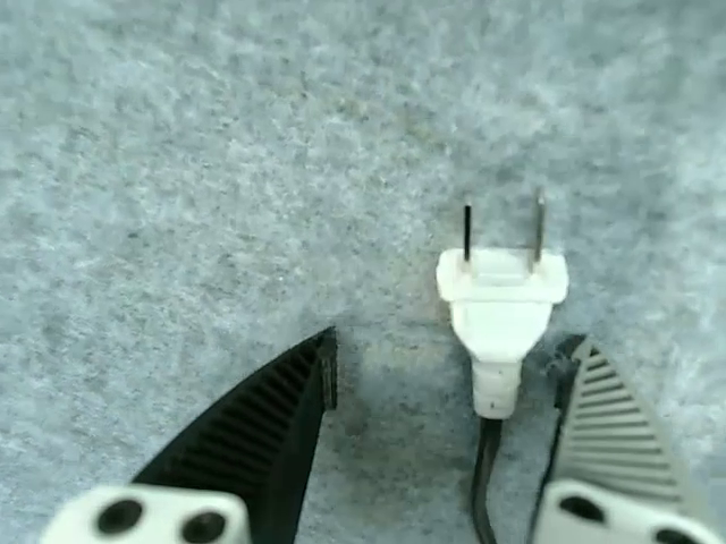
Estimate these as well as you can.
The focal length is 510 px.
the white two-prong plug at x=501, y=299 camera distance (centimeters): 10.0
depth order pixel x=473, y=360 vs pixel x=673, y=59 - farther: pixel x=473, y=360
camera depth of pixel x=194, y=69 (centimeters): 9.3
pixel x=106, y=286 or pixel x=515, y=346 nearer camera: pixel x=515, y=346
